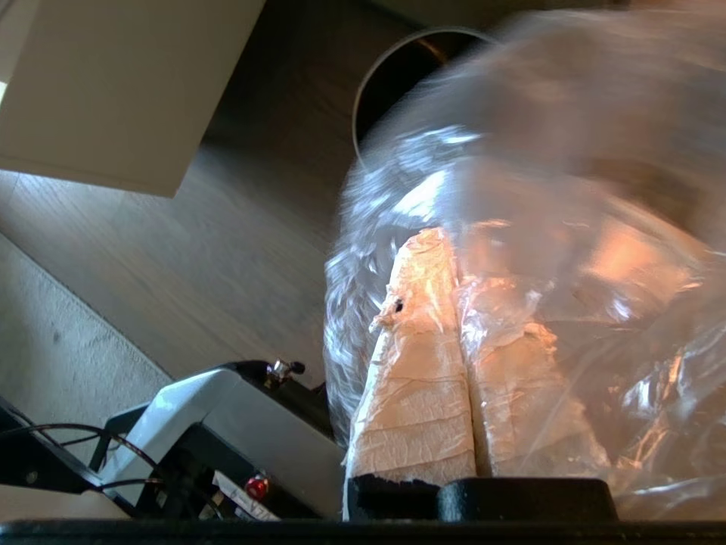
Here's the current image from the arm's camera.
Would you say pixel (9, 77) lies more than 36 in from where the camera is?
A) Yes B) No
B)
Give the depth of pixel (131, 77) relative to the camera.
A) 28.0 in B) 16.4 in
A)
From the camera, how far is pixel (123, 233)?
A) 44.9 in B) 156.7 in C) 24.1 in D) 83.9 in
A)
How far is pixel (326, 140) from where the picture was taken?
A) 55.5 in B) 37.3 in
B)
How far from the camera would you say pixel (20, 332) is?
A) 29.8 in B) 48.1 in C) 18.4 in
B)
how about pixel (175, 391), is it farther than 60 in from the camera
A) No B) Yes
A)
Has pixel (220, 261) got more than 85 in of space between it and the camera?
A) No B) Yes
A)
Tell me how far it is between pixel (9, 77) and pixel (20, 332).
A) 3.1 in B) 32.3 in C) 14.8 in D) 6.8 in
B)
